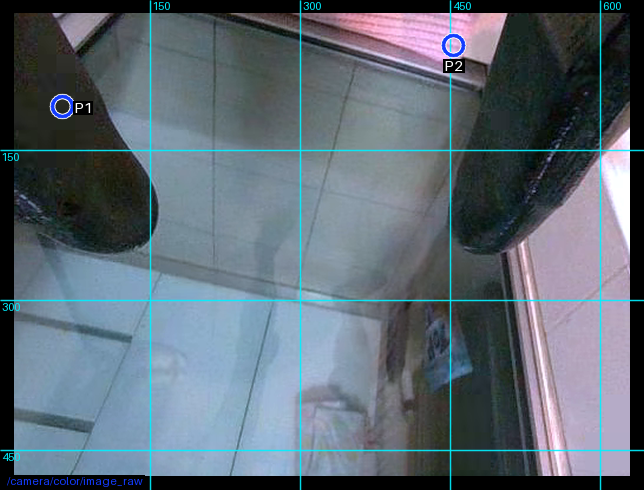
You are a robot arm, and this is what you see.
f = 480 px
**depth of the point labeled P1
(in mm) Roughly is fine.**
~80 millimetres

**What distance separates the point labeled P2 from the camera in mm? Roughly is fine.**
~796 millimetres

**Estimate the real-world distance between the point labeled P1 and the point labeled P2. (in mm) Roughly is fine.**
~821 millimetres

